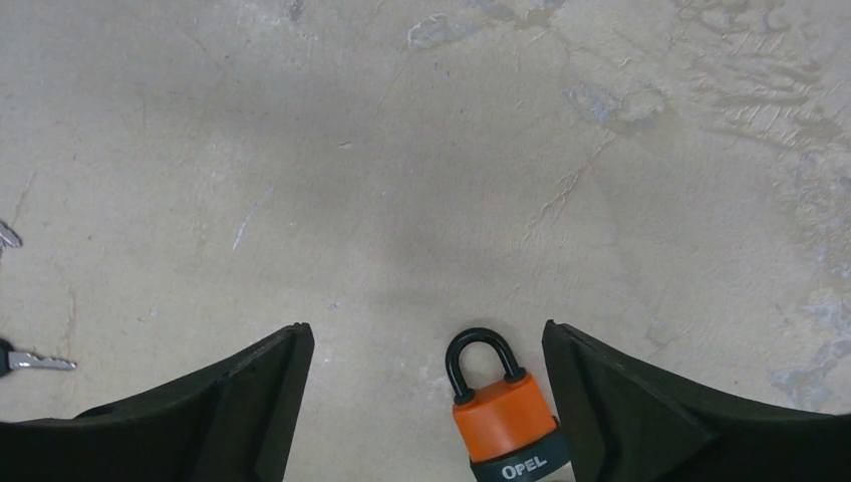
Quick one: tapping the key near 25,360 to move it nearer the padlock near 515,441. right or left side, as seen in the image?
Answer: left
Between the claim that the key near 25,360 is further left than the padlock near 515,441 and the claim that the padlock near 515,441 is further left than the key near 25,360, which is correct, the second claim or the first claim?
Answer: the first claim
